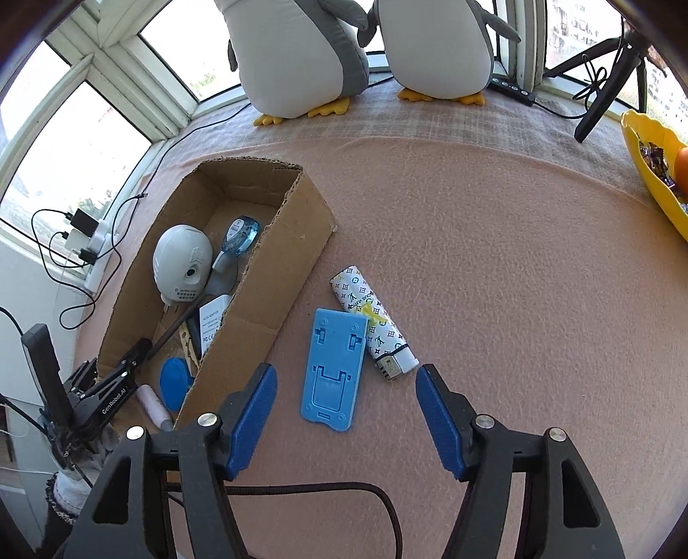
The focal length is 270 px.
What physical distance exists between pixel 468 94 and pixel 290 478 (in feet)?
1.322

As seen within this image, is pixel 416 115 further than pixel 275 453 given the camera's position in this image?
Yes

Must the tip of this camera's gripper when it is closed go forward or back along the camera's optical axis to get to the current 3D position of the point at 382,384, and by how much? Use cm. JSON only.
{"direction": "forward", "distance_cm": 3.4}

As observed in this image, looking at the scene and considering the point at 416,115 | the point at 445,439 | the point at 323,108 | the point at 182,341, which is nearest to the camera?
the point at 445,439

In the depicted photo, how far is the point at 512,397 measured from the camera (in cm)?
13.3

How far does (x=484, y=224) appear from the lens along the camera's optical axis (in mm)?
173

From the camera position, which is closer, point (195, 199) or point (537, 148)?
point (537, 148)

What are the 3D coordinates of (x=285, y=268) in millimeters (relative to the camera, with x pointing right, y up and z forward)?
(-39, 19, 169)

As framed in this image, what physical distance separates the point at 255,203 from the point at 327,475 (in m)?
0.251

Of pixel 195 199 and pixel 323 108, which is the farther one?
pixel 323 108

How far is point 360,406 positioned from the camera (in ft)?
0.531

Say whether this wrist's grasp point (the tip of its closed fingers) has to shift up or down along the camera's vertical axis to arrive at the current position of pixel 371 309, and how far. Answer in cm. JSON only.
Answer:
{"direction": "up", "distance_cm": 3.0}

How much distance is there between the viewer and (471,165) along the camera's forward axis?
0.192m

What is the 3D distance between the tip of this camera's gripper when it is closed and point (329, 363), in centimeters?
3.8

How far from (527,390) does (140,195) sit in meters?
0.641

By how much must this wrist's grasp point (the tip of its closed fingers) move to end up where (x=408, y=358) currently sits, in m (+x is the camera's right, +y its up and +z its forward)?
(0.037, 0.000, 0.025)

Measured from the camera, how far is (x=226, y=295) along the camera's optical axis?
0.638 ft

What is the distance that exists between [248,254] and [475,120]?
0.268m

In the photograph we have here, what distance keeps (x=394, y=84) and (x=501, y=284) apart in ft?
0.991

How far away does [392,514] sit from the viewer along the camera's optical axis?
13.0 cm

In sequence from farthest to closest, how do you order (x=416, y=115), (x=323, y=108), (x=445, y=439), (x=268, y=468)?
(x=323, y=108) → (x=416, y=115) → (x=268, y=468) → (x=445, y=439)

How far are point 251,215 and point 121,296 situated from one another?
164 mm

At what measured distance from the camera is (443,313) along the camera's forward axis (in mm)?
164

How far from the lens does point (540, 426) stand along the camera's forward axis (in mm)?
120

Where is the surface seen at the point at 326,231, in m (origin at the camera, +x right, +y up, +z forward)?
(-0.014, 0.051, 0.195)

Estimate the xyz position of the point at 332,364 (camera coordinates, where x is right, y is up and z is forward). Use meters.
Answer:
(-0.008, -0.042, 0.165)

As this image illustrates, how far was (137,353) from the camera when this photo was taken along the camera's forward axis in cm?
21.2
